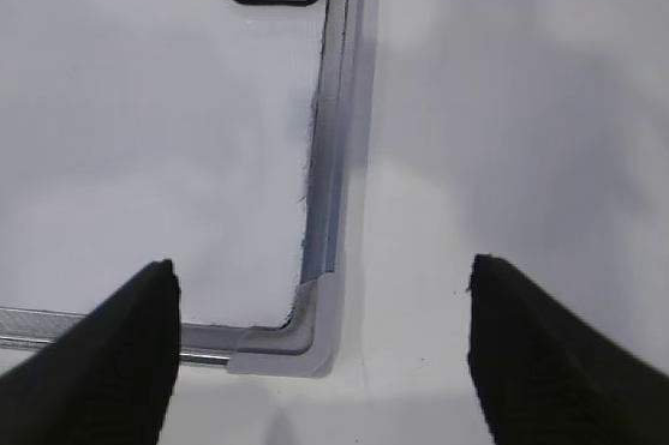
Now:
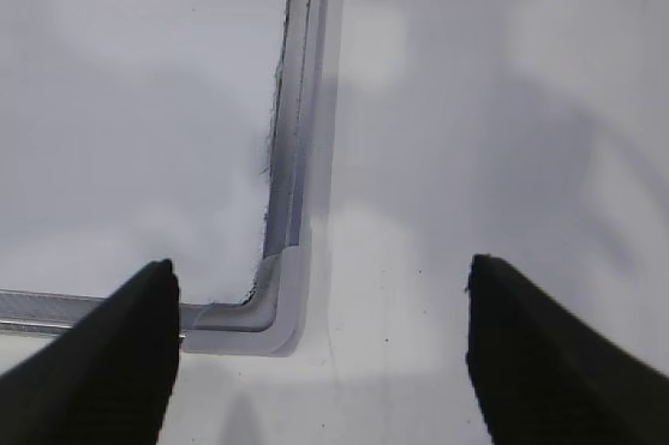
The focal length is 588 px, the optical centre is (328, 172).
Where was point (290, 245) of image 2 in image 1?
[326, 271]
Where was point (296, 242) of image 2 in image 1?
[332, 268]
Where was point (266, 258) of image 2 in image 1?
[303, 284]
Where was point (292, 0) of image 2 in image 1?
[328, 26]
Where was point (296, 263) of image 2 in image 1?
[331, 288]
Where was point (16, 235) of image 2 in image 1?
[73, 259]
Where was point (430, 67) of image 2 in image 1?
[461, 94]
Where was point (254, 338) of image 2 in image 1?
[293, 361]
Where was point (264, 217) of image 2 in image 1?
[302, 244]
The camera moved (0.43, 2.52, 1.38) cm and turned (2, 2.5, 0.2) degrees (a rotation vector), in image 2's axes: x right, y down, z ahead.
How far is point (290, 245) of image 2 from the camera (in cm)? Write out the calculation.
Same point in image 1: (326, 271)
Lens distortion: small
With the camera's turn undone = (326, 271) rotated by (-2, -2.5, -0.2) degrees = (301, 292)
Shift in y = 292 - 245 = 47 px
Pixels from centre = 292 - 172 = 120 px
Depth = (focal length * move down - pixels from centre * move ahead) / shift = (588 * 2.52 - 120 * 1.38) / 47 = (1481.76 - 165.6) / 47 = 1316.16 / 47 = 28.0 cm
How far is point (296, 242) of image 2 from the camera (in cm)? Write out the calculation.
Same point in image 1: (332, 268)
Lens distortion: small
With the camera's turn undone = (332, 268) rotated by (-2, -2.5, -0.2) degrees = (307, 289)
Shift in y = 289 - 242 = 47 px
Pixels from centre = 289 - 172 = 117 px
Depth = (focal length * move down - pixels from centre * move ahead) / shift = (588 * 2.52 - 117 * 1.38) / 47 = (1481.76 - 161.46) / 47 = 1320.3 / 47 = 28.1 cm
